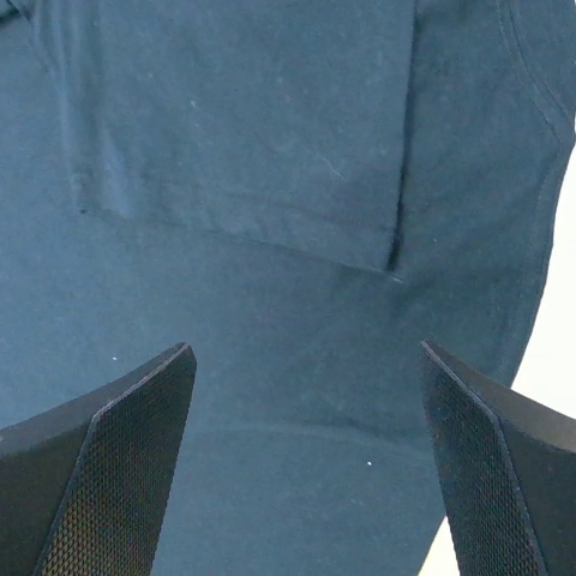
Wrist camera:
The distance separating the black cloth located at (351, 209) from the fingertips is 4.1 in.
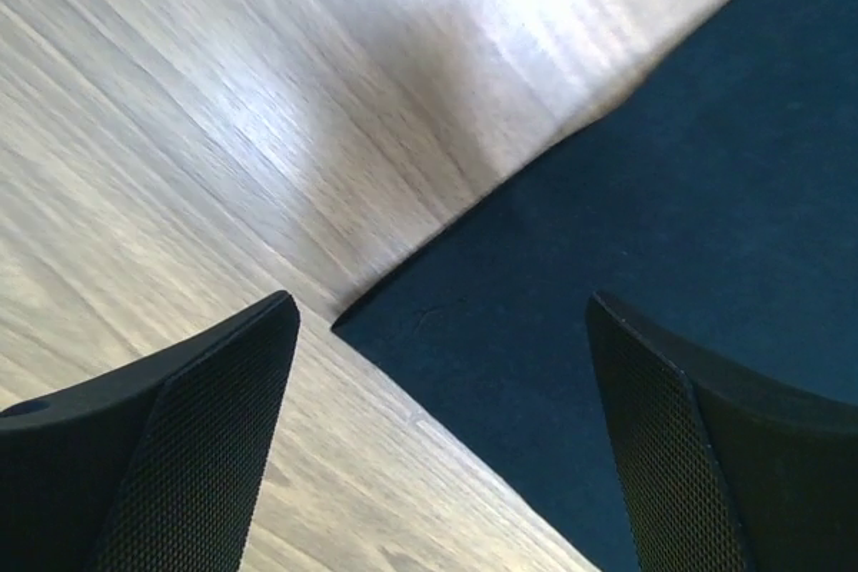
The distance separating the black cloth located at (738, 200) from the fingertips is 4.2 in.
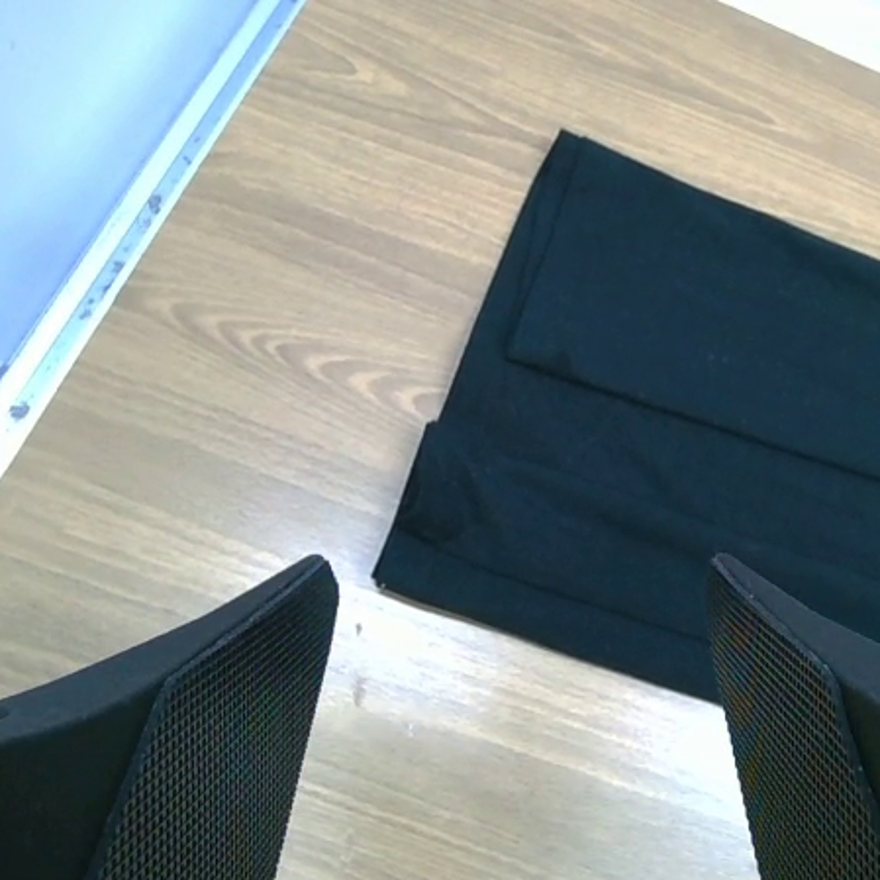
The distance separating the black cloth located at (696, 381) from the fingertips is 10.2 in.
